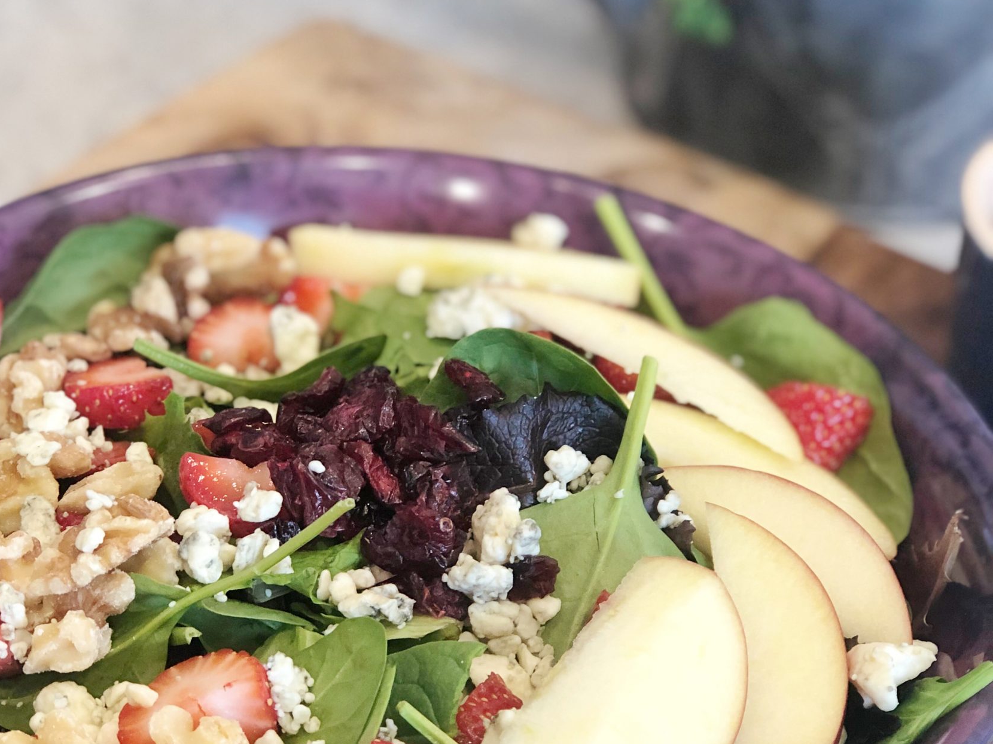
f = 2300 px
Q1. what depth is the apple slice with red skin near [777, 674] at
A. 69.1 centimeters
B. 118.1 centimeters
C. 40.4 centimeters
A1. C.

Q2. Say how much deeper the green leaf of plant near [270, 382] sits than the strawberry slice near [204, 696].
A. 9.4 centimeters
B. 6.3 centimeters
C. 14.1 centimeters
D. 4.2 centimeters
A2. B.

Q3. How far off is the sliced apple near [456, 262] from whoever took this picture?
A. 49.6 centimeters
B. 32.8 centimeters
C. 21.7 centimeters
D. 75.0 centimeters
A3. A.

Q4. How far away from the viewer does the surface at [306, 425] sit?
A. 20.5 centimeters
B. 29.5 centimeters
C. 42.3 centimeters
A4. C.

